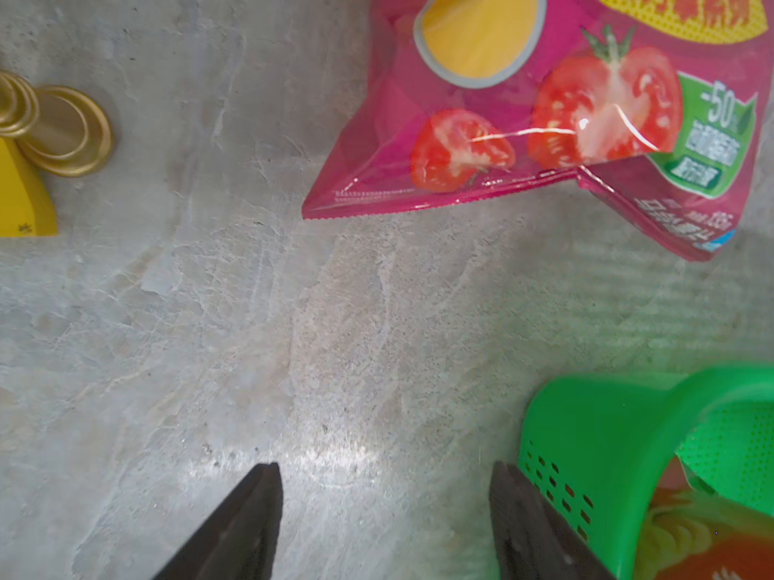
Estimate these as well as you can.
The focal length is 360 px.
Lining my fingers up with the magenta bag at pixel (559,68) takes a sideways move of 2.1in right.
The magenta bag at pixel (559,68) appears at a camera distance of 4.5in.
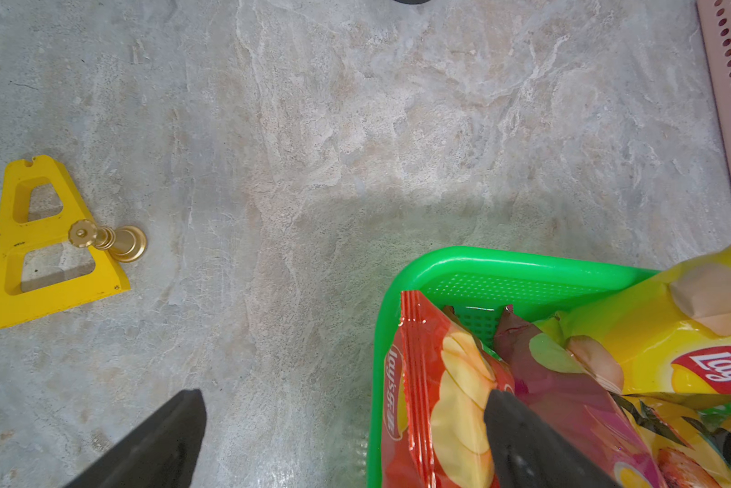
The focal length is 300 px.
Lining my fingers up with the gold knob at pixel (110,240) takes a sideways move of 7.1in left.
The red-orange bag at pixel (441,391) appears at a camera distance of 5.3in.
